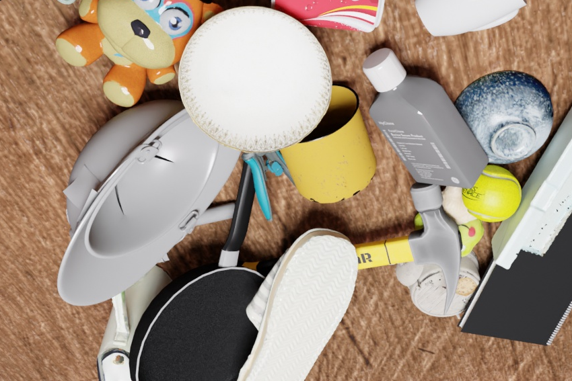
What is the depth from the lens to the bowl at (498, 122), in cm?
69.0
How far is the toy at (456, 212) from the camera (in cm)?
77.7
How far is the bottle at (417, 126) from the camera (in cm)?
66.7
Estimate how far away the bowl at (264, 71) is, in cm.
60.7
